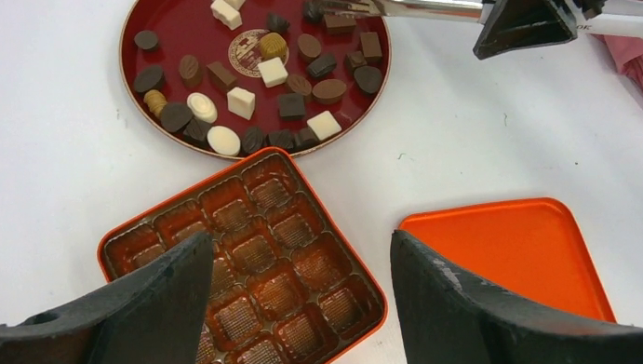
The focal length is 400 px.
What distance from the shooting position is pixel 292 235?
35.7 cm

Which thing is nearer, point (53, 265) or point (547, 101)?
point (53, 265)

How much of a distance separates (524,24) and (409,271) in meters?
0.280

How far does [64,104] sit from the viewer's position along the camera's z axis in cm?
42.6

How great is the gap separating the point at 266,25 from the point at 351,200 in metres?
0.235

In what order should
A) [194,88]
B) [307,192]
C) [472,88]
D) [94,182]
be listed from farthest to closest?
[472,88]
[194,88]
[94,182]
[307,192]

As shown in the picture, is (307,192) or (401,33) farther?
(401,33)

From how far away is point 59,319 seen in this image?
70 mm

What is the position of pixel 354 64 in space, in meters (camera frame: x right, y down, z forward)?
(0.036, -0.132, 0.457)

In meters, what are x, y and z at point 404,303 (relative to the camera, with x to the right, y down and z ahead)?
(0.026, 0.038, 0.126)

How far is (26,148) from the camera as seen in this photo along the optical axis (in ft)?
1.322

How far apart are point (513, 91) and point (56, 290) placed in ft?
1.731

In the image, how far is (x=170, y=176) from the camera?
404 millimetres

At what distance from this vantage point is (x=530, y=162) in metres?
0.449

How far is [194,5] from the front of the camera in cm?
48.7

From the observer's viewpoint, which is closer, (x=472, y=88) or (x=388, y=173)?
(x=388, y=173)

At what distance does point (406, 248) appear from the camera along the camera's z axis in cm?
12.5

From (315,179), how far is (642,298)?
1.121ft

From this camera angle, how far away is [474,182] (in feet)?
1.421

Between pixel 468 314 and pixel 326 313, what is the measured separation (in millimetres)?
266

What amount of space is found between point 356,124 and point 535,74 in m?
0.245

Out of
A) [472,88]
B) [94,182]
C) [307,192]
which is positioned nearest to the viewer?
[307,192]

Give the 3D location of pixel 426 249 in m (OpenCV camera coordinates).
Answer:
(0.031, 0.020, 0.121)
